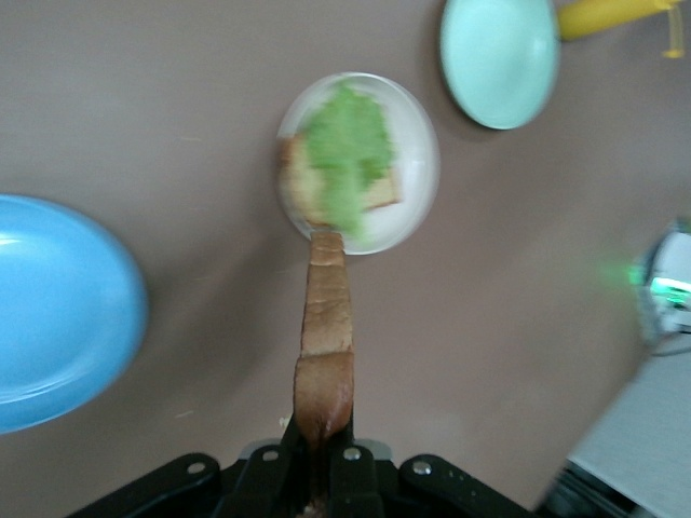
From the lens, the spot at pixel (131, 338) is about 15.5 in away.
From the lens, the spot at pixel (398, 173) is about 20.4 in away.
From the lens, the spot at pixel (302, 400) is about 5.2 in away.
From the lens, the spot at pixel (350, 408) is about 5.4 in away.
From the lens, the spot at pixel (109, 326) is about 15.3 in away.
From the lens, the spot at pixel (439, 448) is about 25.8 in away.
